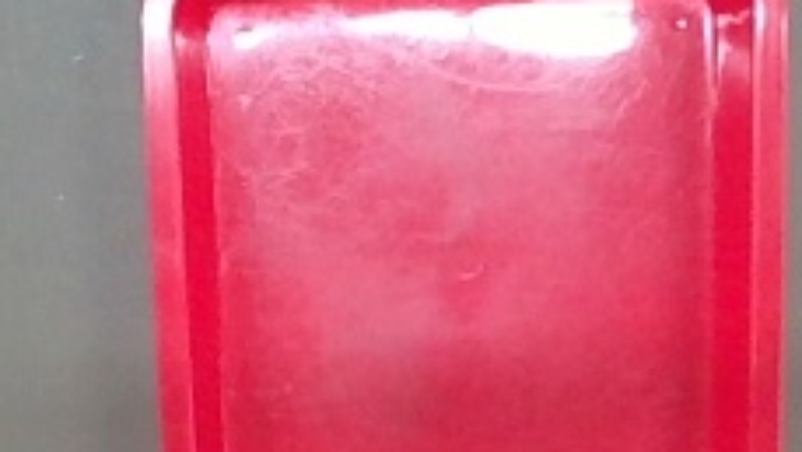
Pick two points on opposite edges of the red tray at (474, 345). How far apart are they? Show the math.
Actual size ≈ 26.6 cm
Edges: (157, 327), (784, 309)
Apparent size = √((784 − 157)² + (327 − 309)²) = 627 px
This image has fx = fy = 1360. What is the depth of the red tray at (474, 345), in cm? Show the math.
Distance from the camera = focal length × actual size ÷ apparent size = 1360 × 26.6 ÷ 627 = 57.7 cm
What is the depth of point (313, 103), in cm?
58.5
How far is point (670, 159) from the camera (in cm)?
58.9
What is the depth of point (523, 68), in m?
0.583
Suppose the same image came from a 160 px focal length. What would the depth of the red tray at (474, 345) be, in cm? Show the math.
Distance from the camera = focal length × actual size ÷ apparent size = 160 × 26.6 ÷ 627 = 6.8 cm
